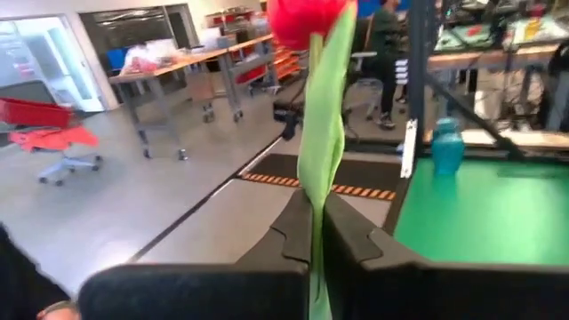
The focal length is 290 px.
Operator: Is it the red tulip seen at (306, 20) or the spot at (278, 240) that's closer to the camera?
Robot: spot at (278, 240)
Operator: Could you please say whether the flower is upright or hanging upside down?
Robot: It is upright.
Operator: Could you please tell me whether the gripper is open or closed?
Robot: The gripper is closed around a green stem.
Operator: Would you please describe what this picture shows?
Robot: A dark gripper holds a red tulip with a green leaf in a workshop with workbenches, a green surface and a person in the background.
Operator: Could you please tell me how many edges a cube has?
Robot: A cube has 12 edges.
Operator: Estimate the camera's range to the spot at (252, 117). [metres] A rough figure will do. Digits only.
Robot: 4.3
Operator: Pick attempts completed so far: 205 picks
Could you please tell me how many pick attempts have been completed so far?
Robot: So far, 205 picks have been completed.
